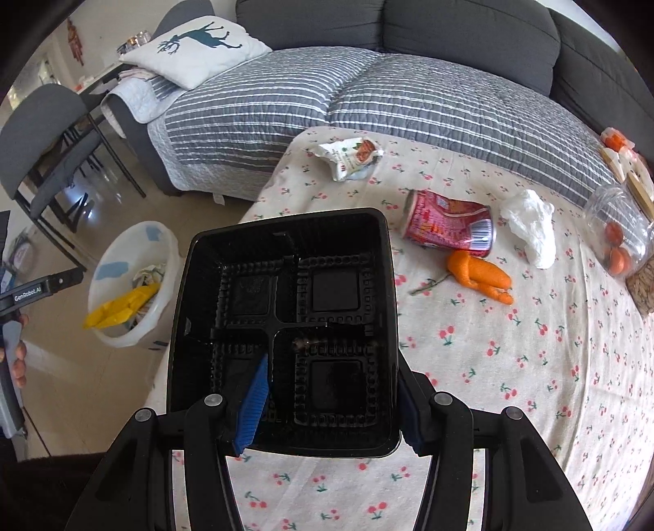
camera-to-pixel <451, 348> minus camera-to-pixel <283, 442>?
Answer: roughly 9.3 cm
How far does pixel <304, 332> sit from pixel <128, 219>?
Answer: roughly 114.8 cm
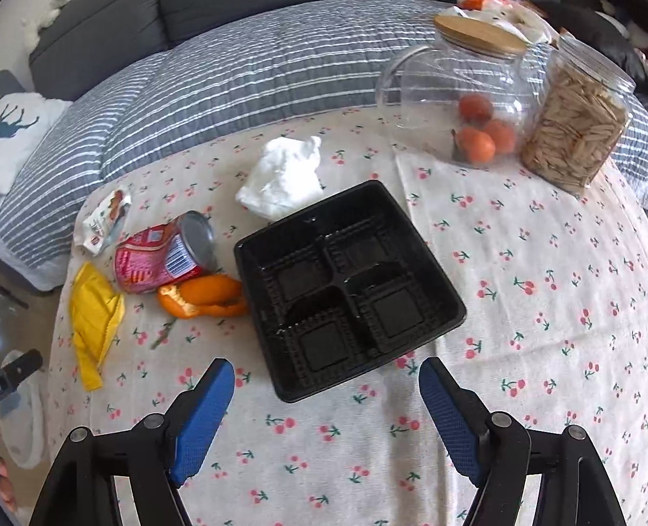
How far does pixel <231, 513> sit from pixel <267, 123>?
Answer: roughly 38.2 cm
